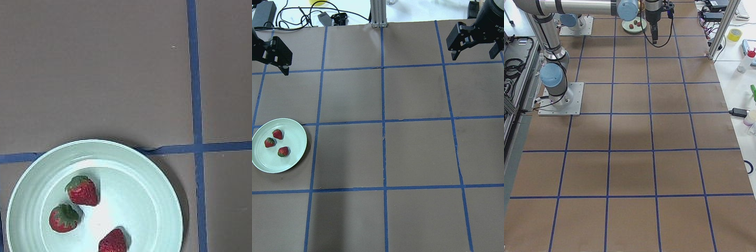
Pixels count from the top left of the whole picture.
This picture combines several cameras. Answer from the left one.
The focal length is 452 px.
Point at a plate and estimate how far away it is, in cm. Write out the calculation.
Pixel: (32, 240)
Edges: (10, 201), (180, 250)
Apparent size = sqrt((180 - 10)^2 + (250 - 201)^2) = 177 px
Actual size ≈ 19.7 cm
Distance from the camera = focal length * actual size / apparent size = 452 * 19.7 / 177 = 50.3 cm
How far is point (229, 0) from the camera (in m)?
0.50
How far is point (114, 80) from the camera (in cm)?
50.9
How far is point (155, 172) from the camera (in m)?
0.50
